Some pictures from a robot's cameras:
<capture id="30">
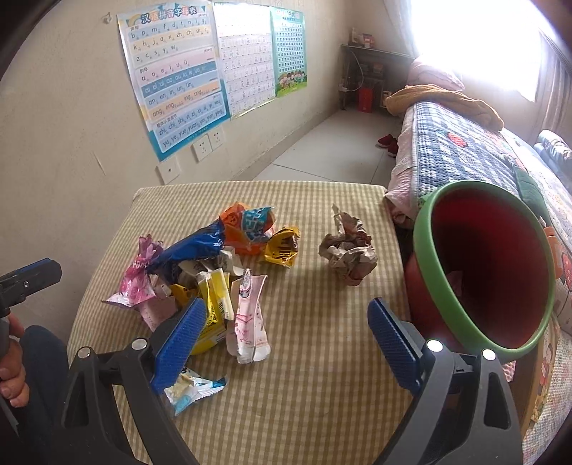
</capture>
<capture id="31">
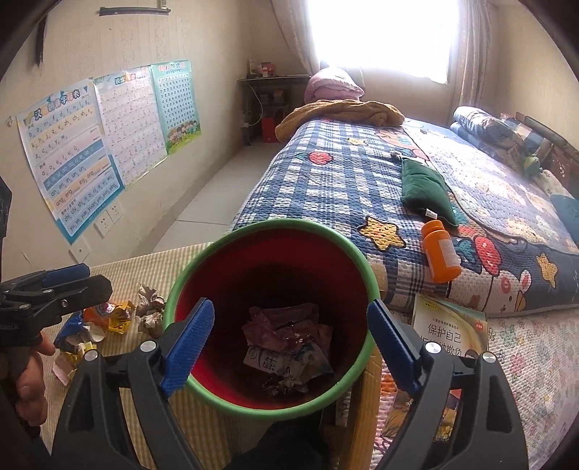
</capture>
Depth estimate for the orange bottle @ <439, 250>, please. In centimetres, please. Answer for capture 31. 33.1 cm
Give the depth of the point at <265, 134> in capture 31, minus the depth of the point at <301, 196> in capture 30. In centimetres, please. 175.7 cm
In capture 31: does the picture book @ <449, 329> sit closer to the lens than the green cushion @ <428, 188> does yes
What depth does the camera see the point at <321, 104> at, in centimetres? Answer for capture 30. 156.7 cm
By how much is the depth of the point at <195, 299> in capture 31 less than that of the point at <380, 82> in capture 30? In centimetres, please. 140.3 cm
